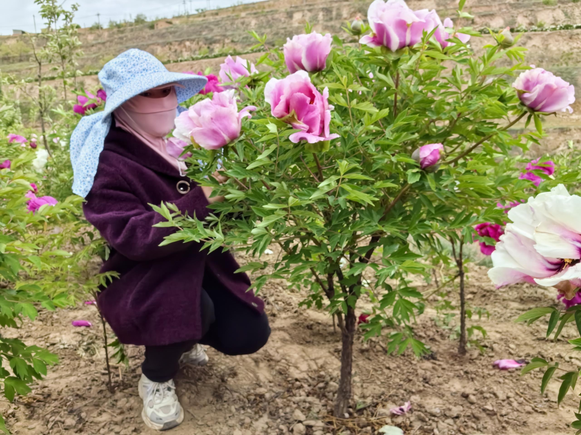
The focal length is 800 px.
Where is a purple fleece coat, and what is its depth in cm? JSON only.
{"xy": [139, 252], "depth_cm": 215.4}
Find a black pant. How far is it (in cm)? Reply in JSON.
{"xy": [217, 333], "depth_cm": 250.1}
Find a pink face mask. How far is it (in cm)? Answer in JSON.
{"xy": [150, 114], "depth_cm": 230.4}
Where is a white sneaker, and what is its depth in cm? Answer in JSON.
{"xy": [160, 404], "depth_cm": 229.3}
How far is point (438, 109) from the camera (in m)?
1.960
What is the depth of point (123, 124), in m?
2.316
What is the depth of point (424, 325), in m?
2.869
